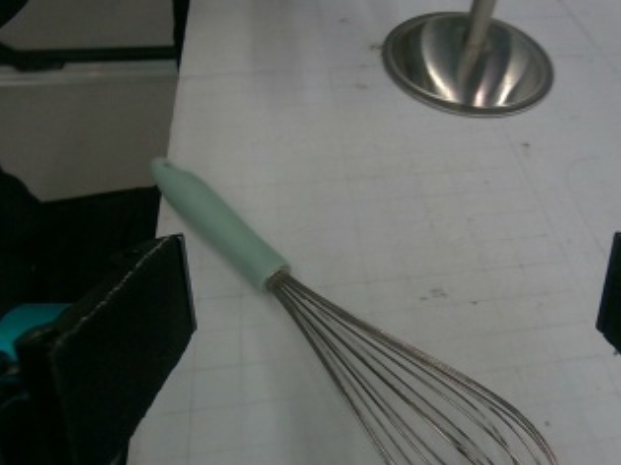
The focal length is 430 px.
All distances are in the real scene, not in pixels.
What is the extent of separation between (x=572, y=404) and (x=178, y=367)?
0.198 metres

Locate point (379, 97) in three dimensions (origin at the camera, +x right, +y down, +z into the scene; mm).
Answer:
(55, -108, 338)

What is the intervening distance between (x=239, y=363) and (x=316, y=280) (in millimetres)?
61

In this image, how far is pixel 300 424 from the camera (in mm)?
203

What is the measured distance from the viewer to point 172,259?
0.304ft

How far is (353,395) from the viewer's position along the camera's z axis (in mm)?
209

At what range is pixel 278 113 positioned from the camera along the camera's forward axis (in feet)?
1.080

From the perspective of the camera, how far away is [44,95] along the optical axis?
1459mm

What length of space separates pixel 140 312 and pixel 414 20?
403 mm

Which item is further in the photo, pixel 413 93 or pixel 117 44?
pixel 117 44

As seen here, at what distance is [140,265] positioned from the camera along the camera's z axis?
0.082 m

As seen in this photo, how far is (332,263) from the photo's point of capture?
9.94 inches

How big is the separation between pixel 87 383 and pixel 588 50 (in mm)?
463

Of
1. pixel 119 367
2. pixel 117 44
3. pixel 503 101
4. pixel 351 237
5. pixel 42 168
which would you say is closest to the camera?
pixel 119 367

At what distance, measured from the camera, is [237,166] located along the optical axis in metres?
0.298

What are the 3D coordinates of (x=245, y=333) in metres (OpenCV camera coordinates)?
(-0.034, 0.053, 0.230)

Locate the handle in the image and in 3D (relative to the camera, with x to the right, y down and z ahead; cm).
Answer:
(217, 221), at (-5.2, -0.6, 24.9)

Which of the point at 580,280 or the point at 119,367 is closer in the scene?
the point at 119,367
